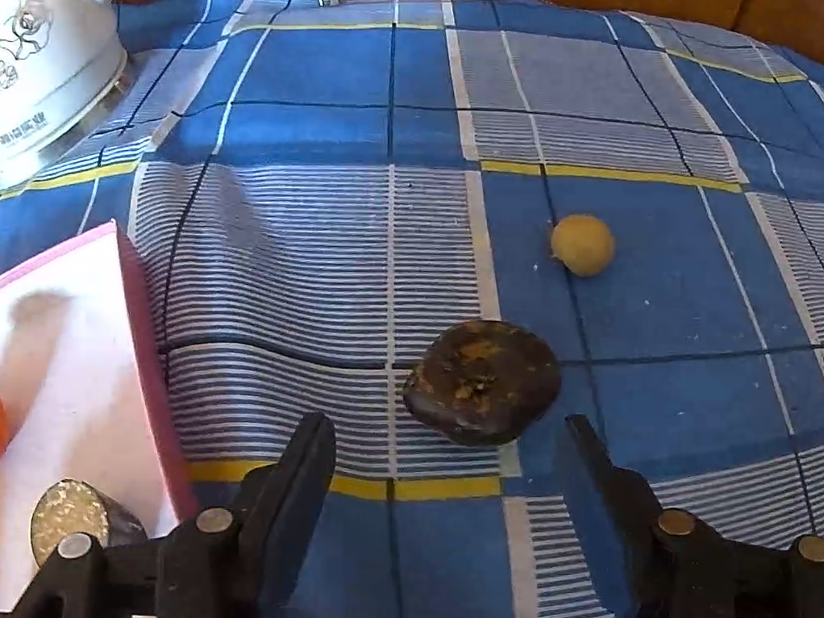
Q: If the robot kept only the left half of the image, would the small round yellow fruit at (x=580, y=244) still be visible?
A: No
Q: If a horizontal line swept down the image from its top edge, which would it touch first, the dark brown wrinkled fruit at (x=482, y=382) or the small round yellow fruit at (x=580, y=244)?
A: The small round yellow fruit
